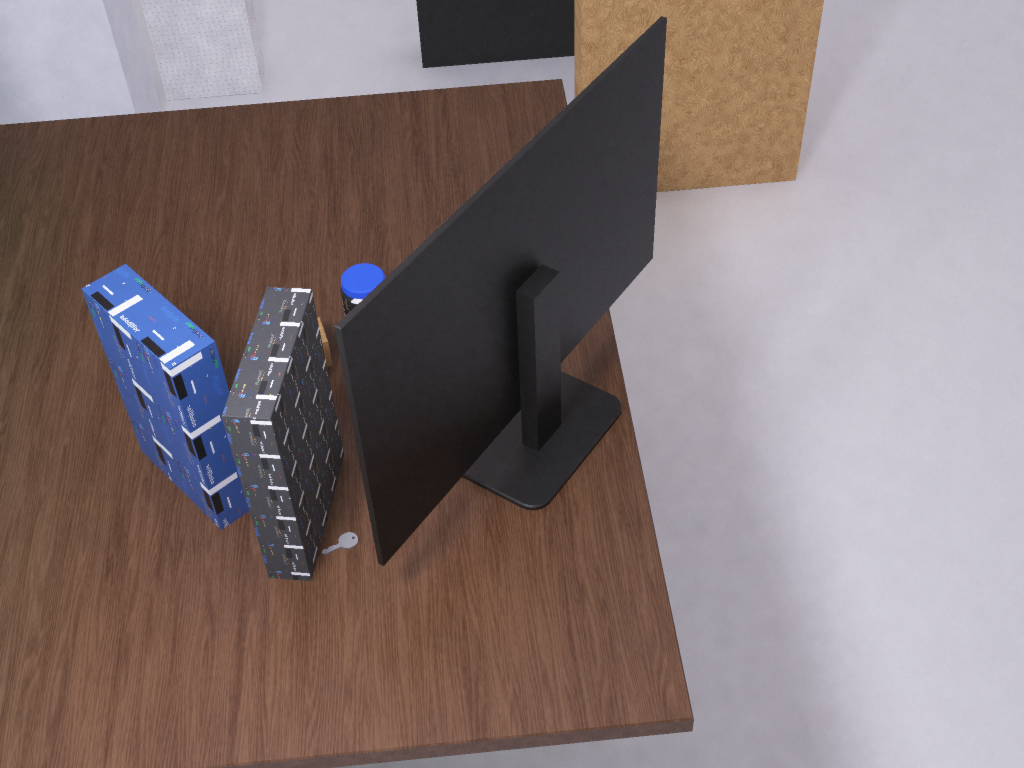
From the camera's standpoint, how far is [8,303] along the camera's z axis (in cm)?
194.5

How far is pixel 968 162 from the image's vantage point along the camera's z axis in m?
3.199

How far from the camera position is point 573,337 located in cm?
172.4

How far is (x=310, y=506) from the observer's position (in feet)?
5.134

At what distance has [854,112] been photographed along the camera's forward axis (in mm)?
3350

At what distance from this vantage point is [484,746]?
1454 mm

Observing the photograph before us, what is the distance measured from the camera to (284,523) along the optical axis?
151.0cm

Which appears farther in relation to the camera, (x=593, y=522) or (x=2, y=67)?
(x=2, y=67)

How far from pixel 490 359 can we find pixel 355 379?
276mm

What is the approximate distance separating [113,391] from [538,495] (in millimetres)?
616

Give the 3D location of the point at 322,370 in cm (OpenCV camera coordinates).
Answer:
(-22.7, -1.6, 158.2)

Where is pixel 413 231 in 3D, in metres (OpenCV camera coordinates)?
(-0.151, -0.234, 2.025)

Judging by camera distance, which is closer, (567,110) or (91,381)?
(567,110)

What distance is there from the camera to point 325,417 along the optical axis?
161.1 centimetres

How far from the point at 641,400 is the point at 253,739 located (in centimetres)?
141.6

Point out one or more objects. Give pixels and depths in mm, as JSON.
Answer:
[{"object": "key", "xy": [343, 543], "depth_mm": 1625}, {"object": "monitor", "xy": [508, 312], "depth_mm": 1527}]

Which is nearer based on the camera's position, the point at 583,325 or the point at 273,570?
the point at 273,570

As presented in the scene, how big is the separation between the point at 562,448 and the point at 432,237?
47.6 centimetres
